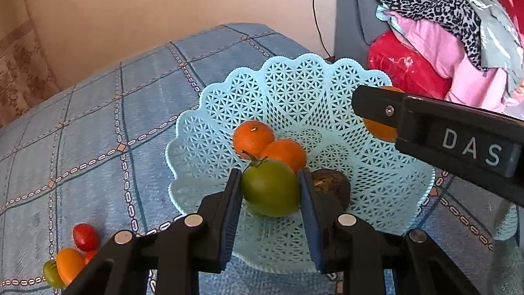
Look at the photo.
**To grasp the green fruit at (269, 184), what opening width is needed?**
~2.8 cm

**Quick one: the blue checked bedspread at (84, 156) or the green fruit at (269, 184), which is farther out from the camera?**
the blue checked bedspread

